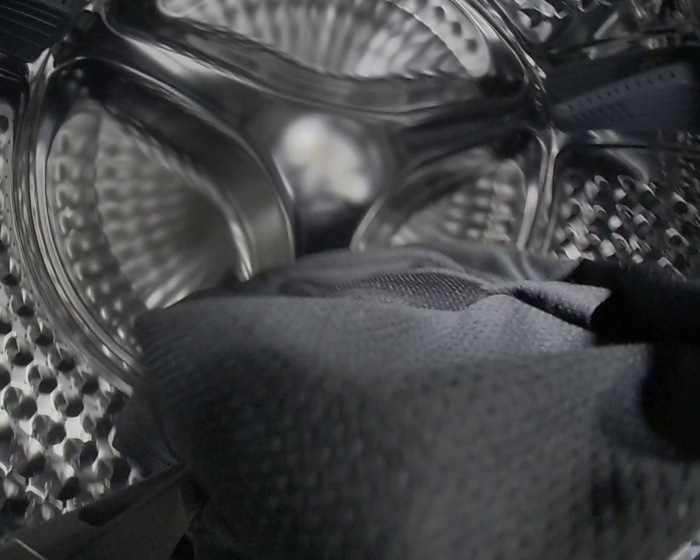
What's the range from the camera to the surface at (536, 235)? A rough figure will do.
About 0.28 m
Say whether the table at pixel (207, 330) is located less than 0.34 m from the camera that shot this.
Can't see any table
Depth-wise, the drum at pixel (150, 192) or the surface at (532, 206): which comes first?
The drum at pixel (150, 192)
